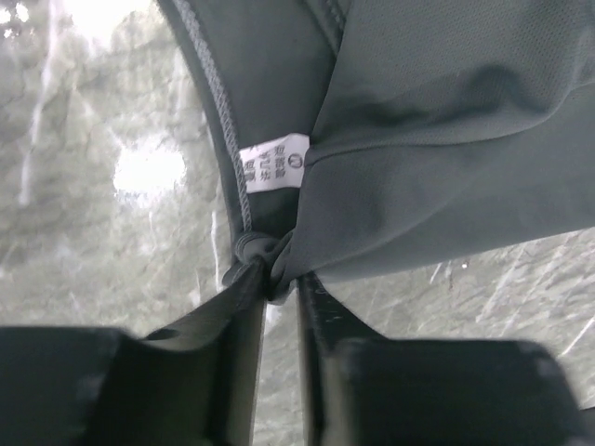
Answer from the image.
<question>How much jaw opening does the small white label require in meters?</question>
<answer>Somewhere near 0.027 m.</answer>
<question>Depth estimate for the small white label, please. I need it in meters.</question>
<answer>It's about 0.160 m away.</answer>
